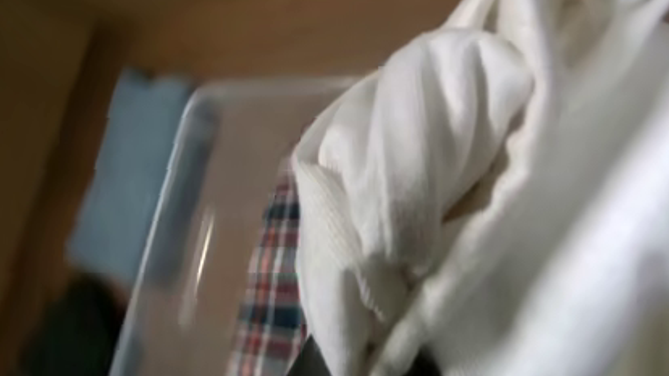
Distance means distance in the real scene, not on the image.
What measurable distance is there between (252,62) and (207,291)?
285 mm

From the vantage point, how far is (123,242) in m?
0.574

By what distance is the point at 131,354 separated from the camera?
1.285 feet

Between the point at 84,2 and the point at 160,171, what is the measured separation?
37.8cm

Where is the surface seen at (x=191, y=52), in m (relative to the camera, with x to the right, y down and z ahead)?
(-0.183, -0.176, 0.680)

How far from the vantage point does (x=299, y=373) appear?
0.237ft

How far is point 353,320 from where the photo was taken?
74 millimetres

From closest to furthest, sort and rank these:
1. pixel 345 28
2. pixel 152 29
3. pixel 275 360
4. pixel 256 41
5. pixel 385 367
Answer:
1. pixel 385 367
2. pixel 275 360
3. pixel 345 28
4. pixel 256 41
5. pixel 152 29

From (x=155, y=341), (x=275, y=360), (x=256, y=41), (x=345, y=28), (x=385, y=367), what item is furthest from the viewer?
(x=256, y=41)

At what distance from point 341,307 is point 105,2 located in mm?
821

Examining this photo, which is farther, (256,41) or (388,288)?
(256,41)

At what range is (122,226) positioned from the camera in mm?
584

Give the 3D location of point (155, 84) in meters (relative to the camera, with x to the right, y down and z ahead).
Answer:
(-0.204, -0.120, 0.610)

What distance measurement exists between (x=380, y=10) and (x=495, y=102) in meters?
0.452

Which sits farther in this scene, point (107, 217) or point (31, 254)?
point (31, 254)

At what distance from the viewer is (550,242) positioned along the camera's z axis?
0.093 metres

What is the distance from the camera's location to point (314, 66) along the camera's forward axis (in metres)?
0.540

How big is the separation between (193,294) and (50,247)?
44.2 cm

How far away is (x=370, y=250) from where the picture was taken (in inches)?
2.90

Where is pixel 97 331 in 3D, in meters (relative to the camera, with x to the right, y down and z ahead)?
(-0.249, 0.151, 0.586)

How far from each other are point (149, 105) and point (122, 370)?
31.9 centimetres

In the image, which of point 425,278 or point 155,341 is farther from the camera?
point 155,341

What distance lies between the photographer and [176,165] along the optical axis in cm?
40.7
